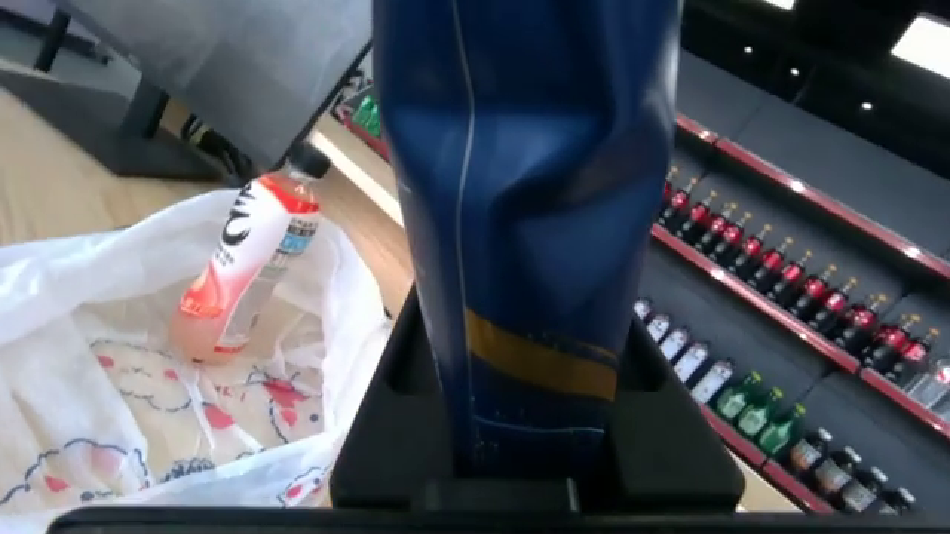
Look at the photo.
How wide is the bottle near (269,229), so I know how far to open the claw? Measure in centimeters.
Roughly 5.8 cm.
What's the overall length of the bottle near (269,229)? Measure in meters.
That's around 0.210 m.
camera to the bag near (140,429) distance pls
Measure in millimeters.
It's 340 mm away.
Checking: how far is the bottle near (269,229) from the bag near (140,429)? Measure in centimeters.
roughly 16.9 cm
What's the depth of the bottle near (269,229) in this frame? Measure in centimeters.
Roughly 38.8 cm from the viewpoint.
